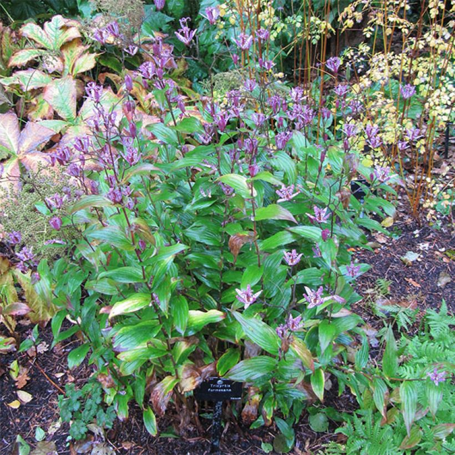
true length of the green lance-shaped leaf located at x=408, y=403 (metres): 0.12
the green foliage clump located at x=85, y=408 measured width (metres): 0.16
width of the variegated leaf located at x=62, y=97 (metres): 0.11
the bronze-tinted leaf located at x=251, y=406 depth (from camera) (metres): 1.68
